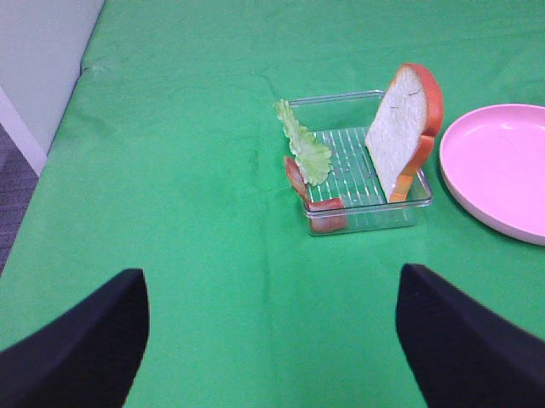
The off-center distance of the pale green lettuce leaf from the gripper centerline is 6.0 cm to the right.
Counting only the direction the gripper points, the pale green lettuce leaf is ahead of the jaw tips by 41.4 cm.
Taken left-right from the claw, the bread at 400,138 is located 14.5 cm to the right.
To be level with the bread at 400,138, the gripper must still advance 33.9 cm.
